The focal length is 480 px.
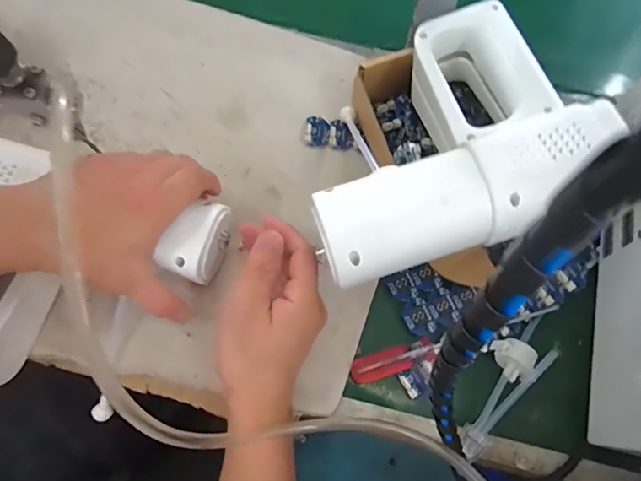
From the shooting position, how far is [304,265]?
0.329 m

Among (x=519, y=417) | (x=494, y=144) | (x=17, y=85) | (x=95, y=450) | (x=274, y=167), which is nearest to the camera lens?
(x=17, y=85)

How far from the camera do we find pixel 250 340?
0.309m

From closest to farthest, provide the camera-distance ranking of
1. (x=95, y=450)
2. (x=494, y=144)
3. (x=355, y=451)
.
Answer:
(x=494, y=144) → (x=95, y=450) → (x=355, y=451)

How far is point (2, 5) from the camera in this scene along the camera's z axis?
476mm

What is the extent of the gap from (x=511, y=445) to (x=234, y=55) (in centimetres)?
41.6

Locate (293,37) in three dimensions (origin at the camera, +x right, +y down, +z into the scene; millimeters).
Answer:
(-26, -194, 460)

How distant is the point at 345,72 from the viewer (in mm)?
448

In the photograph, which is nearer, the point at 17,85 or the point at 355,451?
the point at 17,85

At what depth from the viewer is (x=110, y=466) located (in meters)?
0.478

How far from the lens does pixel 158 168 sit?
339 mm

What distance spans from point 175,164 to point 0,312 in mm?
157

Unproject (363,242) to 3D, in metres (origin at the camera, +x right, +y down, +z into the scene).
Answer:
(0.027, 0.001, 0.295)

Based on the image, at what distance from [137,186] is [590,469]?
1.284 feet

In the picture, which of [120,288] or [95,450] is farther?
[95,450]

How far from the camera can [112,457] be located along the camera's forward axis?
1.575ft

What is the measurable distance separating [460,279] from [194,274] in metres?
0.209

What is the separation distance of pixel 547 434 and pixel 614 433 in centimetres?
5.3

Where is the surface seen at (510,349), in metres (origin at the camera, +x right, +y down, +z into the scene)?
(0.145, 0.083, 0.356)

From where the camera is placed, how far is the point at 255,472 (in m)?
0.305

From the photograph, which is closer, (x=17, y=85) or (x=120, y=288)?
(x=17, y=85)

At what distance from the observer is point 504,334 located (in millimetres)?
369

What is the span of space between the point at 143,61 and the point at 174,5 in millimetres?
64
